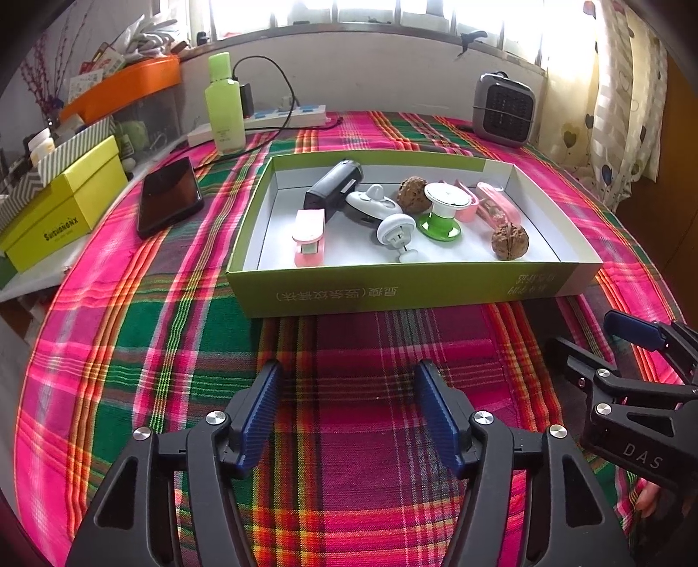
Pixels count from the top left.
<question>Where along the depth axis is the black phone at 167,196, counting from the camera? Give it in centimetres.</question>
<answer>approx. 22.4 cm</answer>
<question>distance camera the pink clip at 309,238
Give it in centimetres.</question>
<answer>approx. 14.4 cm</answer>
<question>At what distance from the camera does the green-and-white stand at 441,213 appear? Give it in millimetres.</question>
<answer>approx. 171 mm</answer>
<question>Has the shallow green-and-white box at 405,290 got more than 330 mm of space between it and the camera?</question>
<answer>no</answer>
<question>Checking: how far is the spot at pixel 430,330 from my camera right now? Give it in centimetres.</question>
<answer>approx. 13.9 cm</answer>
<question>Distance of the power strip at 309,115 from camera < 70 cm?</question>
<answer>yes</answer>
